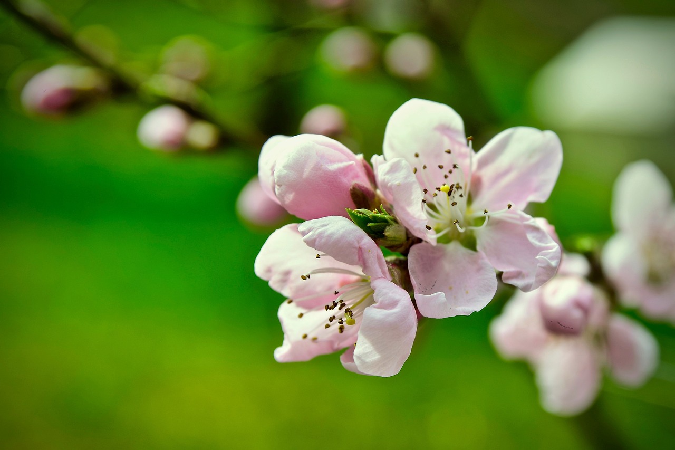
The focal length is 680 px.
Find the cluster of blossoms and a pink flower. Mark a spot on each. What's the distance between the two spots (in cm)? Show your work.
Cluster of blossoms: at (412, 223), depth ≈ 11.3 cm
Pink flower: at (462, 216), depth ≈ 13.1 cm
Offset across the image ≈ 1.2 cm
Depth offset = 13.1 - 11.3 = 1.8 cm
Total distance = sqrt(offset across the image^2 + depth offset^2) = sqrt(1.2^2 + 1.8^2) = 2.2 cm
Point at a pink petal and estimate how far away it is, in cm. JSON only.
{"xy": [296, 264], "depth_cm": 12.3}
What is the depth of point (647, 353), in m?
0.182
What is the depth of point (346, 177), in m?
0.114
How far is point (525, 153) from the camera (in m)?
0.127
